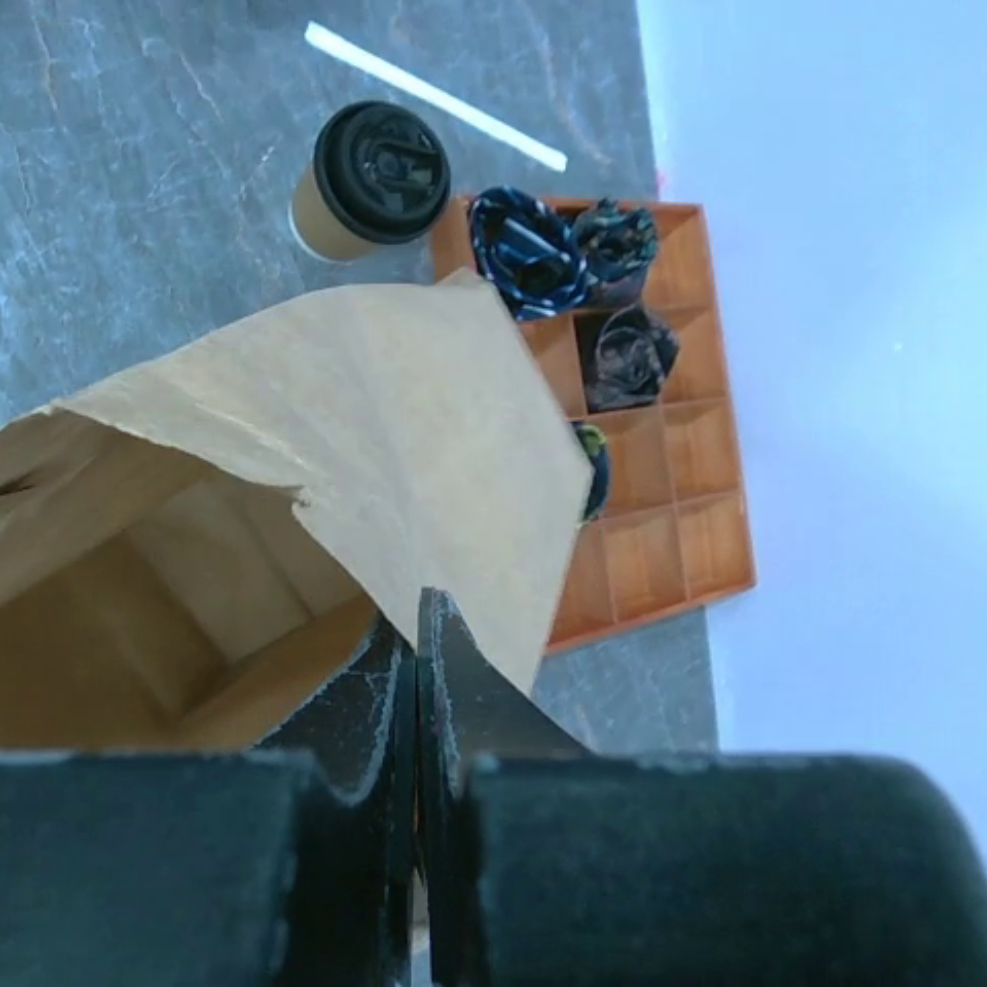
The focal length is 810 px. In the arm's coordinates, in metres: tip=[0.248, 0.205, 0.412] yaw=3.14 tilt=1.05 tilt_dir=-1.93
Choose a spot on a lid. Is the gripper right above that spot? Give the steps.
Lid: pixel (381, 163)
Spot straight below the gripper: (81, 580)
Offset right in the picture ≈ 0.145 m
Offset up in the picture ≈ 0.251 m
Picture right, in the arm's axes = (cos(yaw), sin(yaw)) = (cos(3.14), sin(3.14)) = (-1.000, 0.002)
Picture up, in the arm's axes = (-sin(yaw), cos(yaw)) = (-0.002, -1.000)
Move = offset right × picture right + offset up × picture up = 0.145 × (-1.000, 0.002) + 0.251 × (-0.002, -1.000) = (-0.146, -0.251) m
Goal = tip + move = (0.248, 0.205) + (-0.146, -0.251) = (0.102, -0.046) m
Length of the move = √((-0.146)² + (-0.251)²) = 0.290 m
Lined up (within 0.02 m)? 0.290 ≥ 0.02, so no
